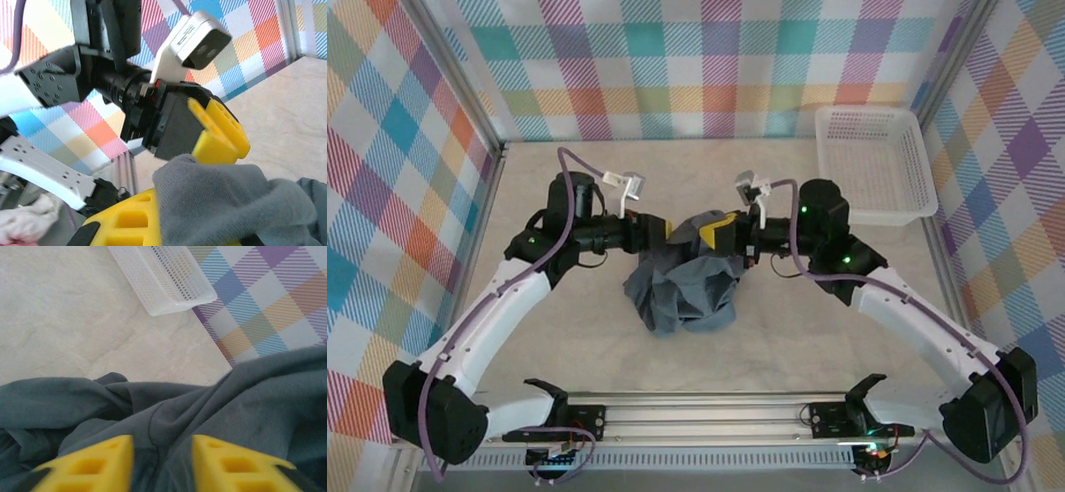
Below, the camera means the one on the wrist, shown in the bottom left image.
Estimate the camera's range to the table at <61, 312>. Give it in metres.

Around 0.392 metres.

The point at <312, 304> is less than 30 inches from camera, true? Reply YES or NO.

YES.

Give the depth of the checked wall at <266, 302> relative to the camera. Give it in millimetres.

Around 642 millimetres.

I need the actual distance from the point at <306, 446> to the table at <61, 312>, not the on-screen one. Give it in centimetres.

Around 42.4 centimetres.

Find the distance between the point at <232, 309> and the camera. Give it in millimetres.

Around 710 millimetres.

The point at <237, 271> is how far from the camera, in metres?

Around 0.657 metres.

